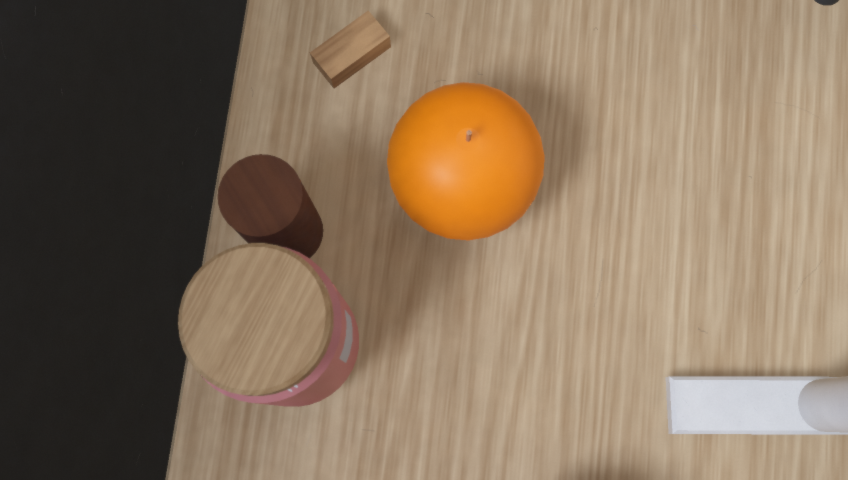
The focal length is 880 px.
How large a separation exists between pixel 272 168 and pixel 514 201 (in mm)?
120

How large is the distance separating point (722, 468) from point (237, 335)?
27.1 cm

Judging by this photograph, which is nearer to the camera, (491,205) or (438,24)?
(491,205)

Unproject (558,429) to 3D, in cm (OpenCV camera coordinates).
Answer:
(7.2, 10.2, 47.3)

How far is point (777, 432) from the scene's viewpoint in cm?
46.1

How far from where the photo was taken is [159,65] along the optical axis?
876 millimetres

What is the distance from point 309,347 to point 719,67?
30.4 cm

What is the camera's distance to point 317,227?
1.549 feet

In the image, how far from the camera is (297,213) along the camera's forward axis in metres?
0.414

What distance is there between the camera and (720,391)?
0.464 meters

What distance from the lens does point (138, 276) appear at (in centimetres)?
88.4

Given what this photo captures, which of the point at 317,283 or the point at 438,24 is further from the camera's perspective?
the point at 438,24

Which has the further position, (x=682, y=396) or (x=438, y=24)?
(x=438, y=24)

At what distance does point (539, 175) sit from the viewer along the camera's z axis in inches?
17.64

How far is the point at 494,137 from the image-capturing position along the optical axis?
42.8cm

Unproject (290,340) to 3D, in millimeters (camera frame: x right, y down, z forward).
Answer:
(-55, 42, 363)

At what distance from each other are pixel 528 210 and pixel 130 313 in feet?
1.715
